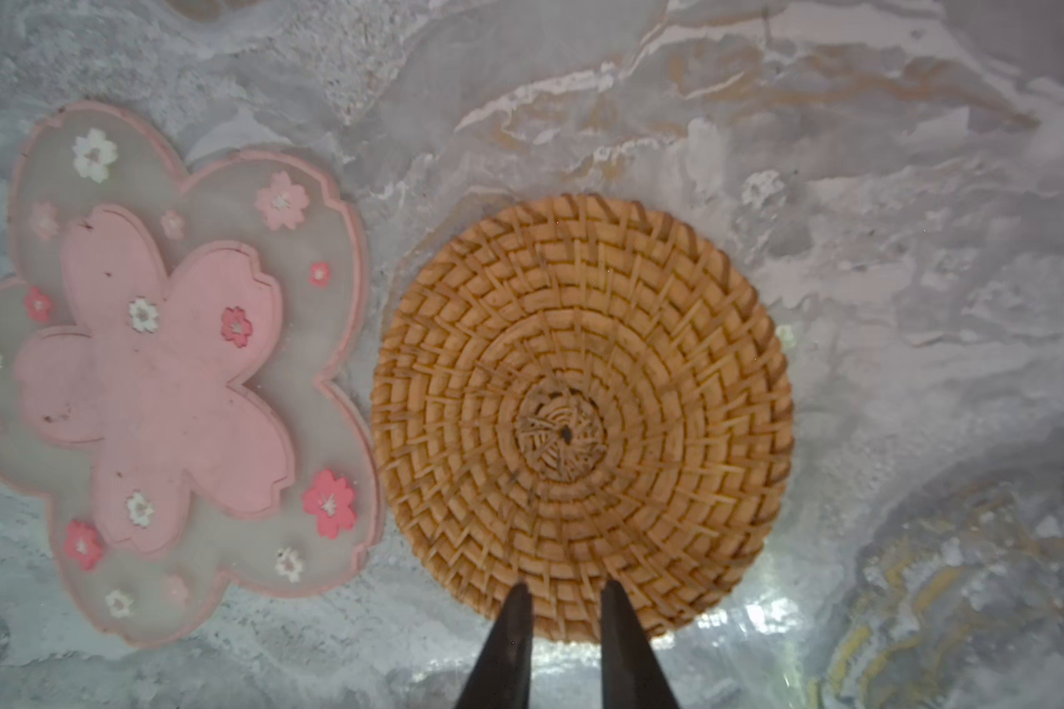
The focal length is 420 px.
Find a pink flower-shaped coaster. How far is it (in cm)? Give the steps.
Location: (154, 404)
Endpoints: (149, 127), (182, 635)
Apparent size = √((182 − 149)² + (635 − 127)²) = 509 px
Physical size ≈ 14.7 cm
Depth = focal length × physical size / apparent size = 420 × 14.7 / 509 = 12.1 cm
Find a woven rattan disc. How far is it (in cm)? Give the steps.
Location: (583, 407)
Endpoints: (582, 196), (582, 639)
Apparent size = 639 − 196 = 443 px
Physical size ≈ 10.5 cm
Depth = focal length × physical size / apparent size = 420 × 10.5 / 443 = 10.0 cm
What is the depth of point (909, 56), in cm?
9.4
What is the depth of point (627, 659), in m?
0.070
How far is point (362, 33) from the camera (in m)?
0.112
